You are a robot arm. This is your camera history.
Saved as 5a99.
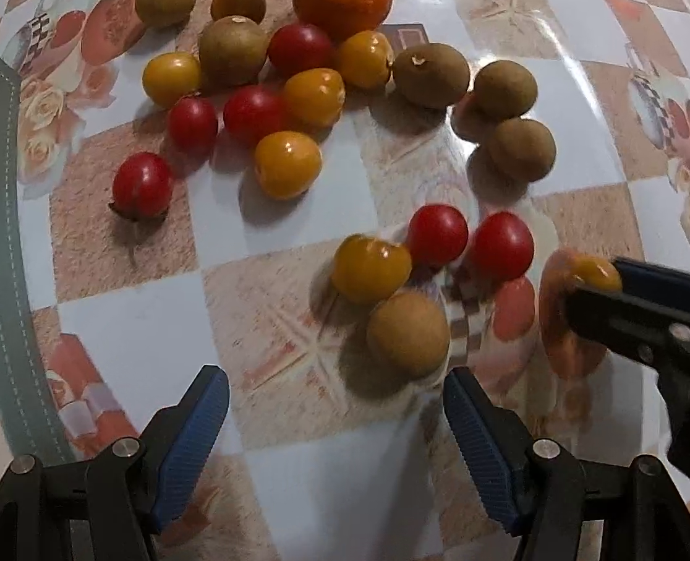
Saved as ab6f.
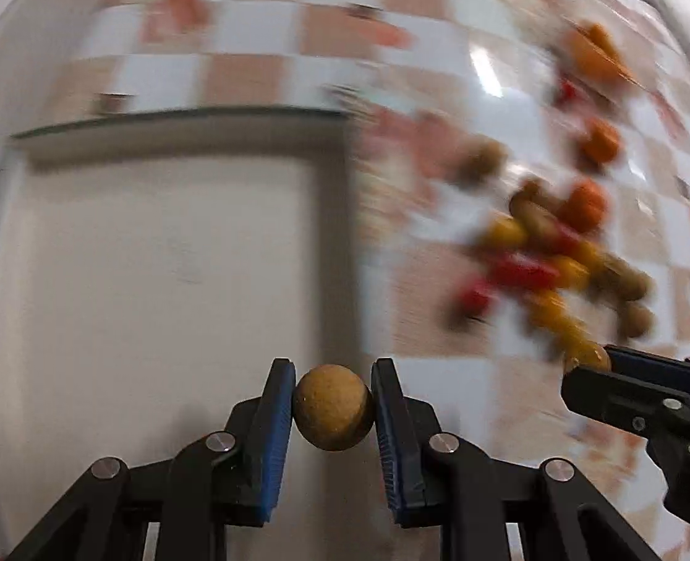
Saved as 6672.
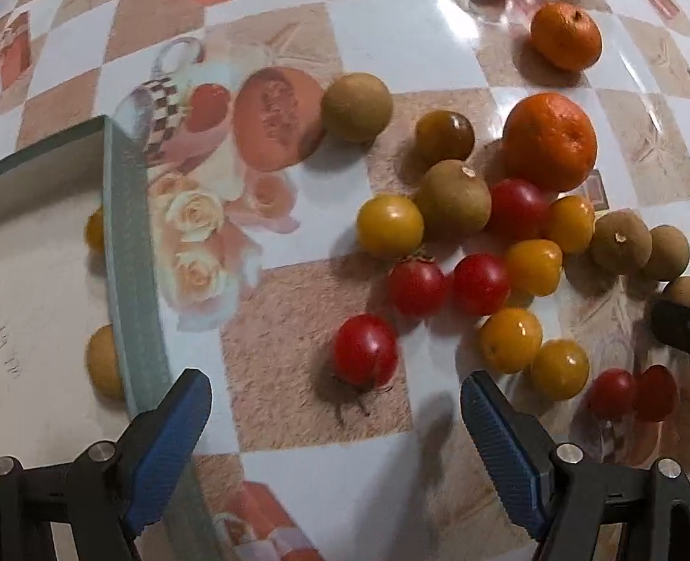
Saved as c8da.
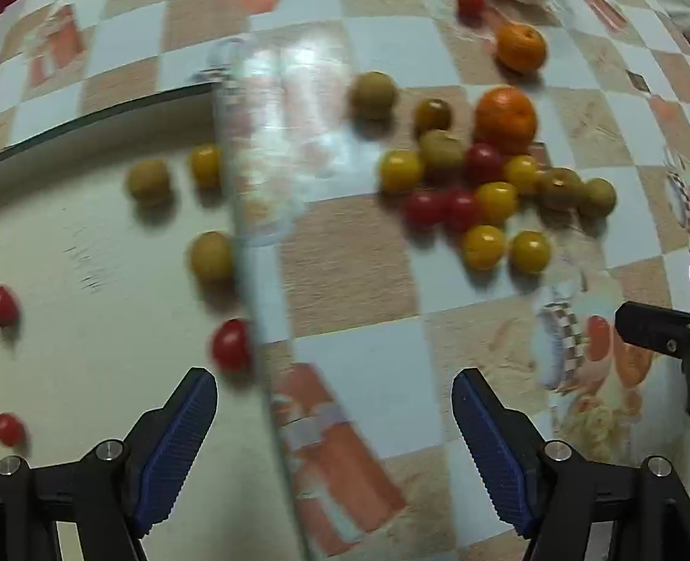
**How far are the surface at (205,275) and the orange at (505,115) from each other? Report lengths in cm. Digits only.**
16.8

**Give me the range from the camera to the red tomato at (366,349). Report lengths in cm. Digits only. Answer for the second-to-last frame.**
11.4

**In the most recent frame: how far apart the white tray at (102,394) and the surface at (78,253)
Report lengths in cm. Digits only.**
7.7

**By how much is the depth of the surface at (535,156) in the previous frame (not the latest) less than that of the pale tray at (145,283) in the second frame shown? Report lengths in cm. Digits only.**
6.4

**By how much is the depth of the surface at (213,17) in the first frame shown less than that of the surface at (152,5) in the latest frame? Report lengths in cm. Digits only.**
9.3

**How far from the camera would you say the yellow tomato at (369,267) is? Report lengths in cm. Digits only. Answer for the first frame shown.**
11.0

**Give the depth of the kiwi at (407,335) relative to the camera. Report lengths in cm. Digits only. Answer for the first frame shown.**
10.7

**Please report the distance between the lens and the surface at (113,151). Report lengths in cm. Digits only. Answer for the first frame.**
12.4

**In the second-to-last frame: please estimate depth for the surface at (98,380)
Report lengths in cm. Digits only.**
10.9

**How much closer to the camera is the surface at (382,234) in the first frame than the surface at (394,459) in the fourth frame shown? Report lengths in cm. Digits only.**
4.1

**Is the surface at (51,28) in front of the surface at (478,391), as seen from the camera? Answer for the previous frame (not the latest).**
no

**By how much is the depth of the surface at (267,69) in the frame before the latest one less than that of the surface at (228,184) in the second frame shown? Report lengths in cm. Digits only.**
5.0

